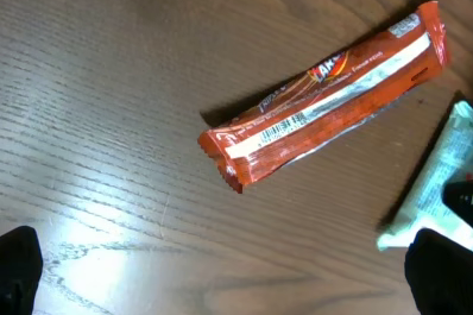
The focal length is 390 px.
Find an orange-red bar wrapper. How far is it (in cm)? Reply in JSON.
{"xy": [339, 94], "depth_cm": 24.4}
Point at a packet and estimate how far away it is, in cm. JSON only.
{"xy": [471, 155], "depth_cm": 29.9}
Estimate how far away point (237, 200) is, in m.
0.278
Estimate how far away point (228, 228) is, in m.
0.284
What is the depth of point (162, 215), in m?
0.269
